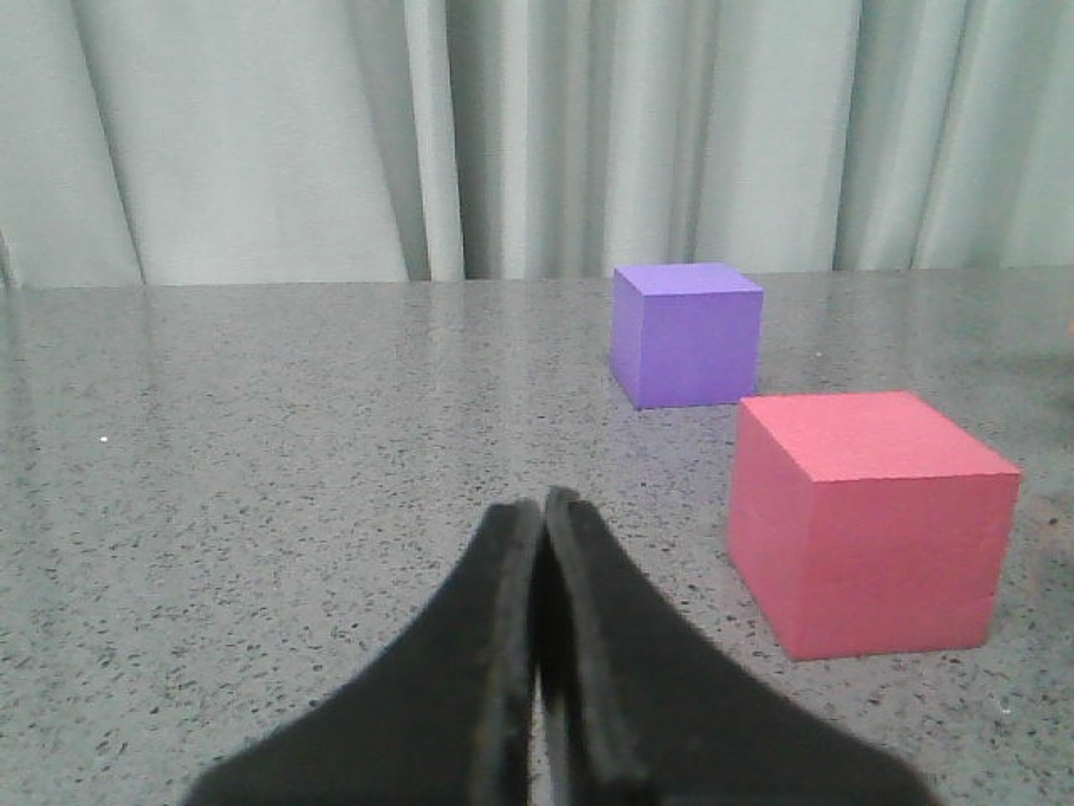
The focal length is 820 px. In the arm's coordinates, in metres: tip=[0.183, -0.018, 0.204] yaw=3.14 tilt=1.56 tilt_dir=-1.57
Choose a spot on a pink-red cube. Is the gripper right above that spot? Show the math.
Pink-red cube: at (863, 521)
Spot straight below the gripper: (535, 604)
Offset right in the image ≈ 0.093 m
Offset up in the image ≈ 0.103 m
Image right, in the arm's axes = (cos(yaw), sin(yaw)) = (cos(3.14), sin(3.14)) = (-1.000, 0.002)
Image up, in the arm's axes = (-sin(yaw), cos(yaw)) = (-0.002, -1.000)
Move = offset right * image right + offset up * image up = 0.093 * (-1.000, 0.002) + 0.103 * (-0.002, -1.000) = (-0.093, -0.103) m
New position = tip + move = (0.183, -0.018) + (-0.093, -0.103) = (0.090, -0.121) m
Length of the move = sqrt((-0.093)^2 + (-0.103)^2) = 0.139 m
Lined up (within 0.02 m)? 0.139 >= 0.02, so no
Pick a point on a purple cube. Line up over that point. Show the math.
Purple cube: at (687, 333)
Spot straight below the gripper: (535, 604)
Offset right in the image ≈ 0.079 m
Offset up in the image ≈ 0.287 m
Image right, in the arm's axes = (cos(yaw), sin(yaw)) = (cos(3.14), sin(3.14)) = (-1.000, 0.002)
Image up, in the arm's axes = (-sin(yaw), cos(yaw)) = (-0.002, -1.000)
Move = offset right * image right + offset up * image up = 0.079 * (-1.000, 0.002) + 0.287 * (-0.002, -1.000) = (-0.080, -0.287) m
New position = tip + move = (0.183, -0.018) + (-0.080, -0.287) = (0.103, -0.305) m
Length of the move = sqrt((-0.080)^2 + (-0.287)^2) = 0.298 m
Lined up before moving (within 0.02 m)? 0.298 >= 0.02, so no
